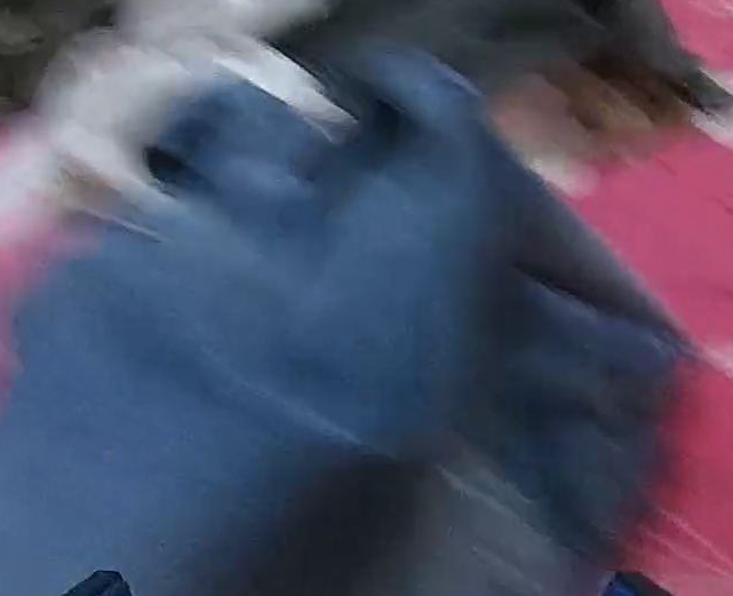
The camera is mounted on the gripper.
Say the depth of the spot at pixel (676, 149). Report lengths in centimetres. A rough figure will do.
72 cm.
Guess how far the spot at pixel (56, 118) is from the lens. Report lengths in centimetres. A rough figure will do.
72 cm.
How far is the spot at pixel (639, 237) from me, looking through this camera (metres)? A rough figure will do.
0.56 m.
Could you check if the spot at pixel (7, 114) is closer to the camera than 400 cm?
Yes.
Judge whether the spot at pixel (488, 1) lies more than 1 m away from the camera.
No.
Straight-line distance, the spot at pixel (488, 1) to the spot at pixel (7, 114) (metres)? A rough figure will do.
1.86 m.
